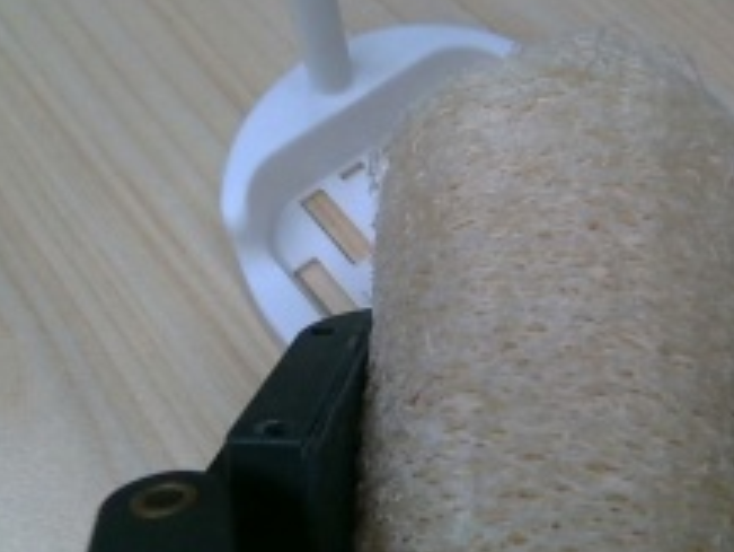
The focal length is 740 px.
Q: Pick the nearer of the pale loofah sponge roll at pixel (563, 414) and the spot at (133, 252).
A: The pale loofah sponge roll at pixel (563, 414), it seems.
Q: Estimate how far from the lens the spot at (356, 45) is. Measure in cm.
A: I'd estimate 13 cm.
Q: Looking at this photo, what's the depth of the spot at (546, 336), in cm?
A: 6 cm or so.
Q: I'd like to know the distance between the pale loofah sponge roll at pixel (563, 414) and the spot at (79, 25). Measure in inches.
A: My estimate is 6 in.
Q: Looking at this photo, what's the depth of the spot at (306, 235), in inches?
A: Close to 5 in.
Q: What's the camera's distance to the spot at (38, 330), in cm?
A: Its depth is about 14 cm.
